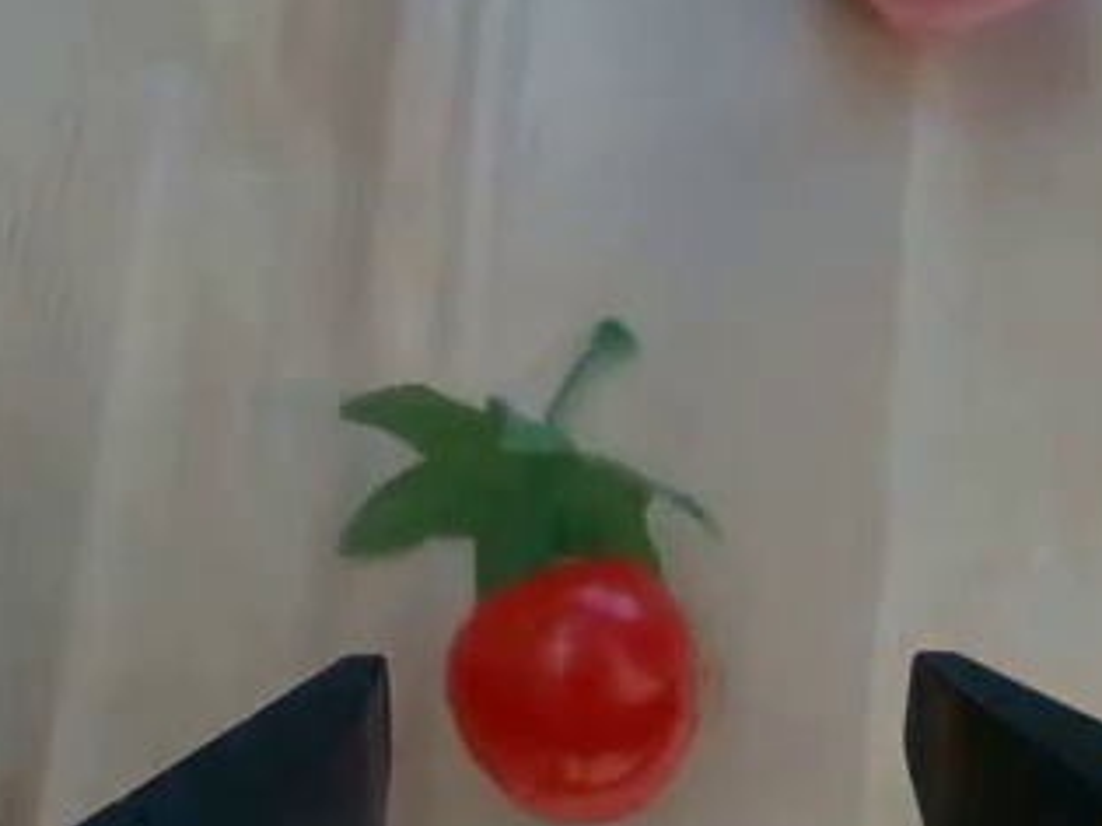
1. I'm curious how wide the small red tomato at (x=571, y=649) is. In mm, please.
My estimate is 25 mm.
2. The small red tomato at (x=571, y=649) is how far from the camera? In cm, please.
The small red tomato at (x=571, y=649) sits about 11.1 cm away.
